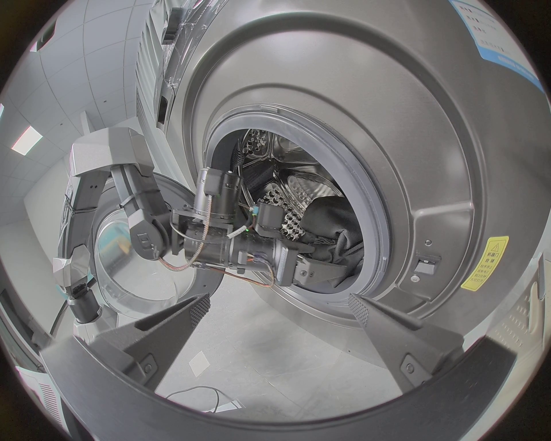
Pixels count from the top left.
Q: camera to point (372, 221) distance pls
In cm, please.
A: About 10 cm
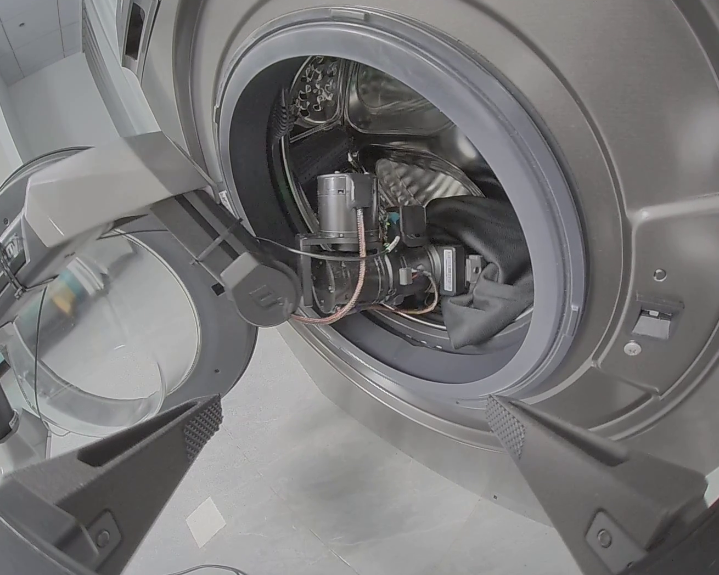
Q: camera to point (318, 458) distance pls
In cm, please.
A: About 58 cm
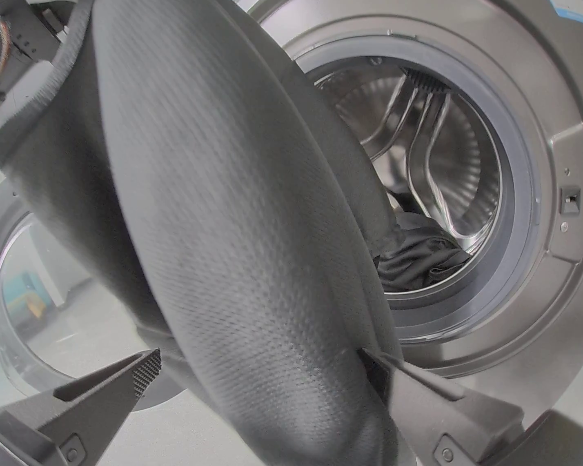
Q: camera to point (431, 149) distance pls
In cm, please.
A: About 38 cm
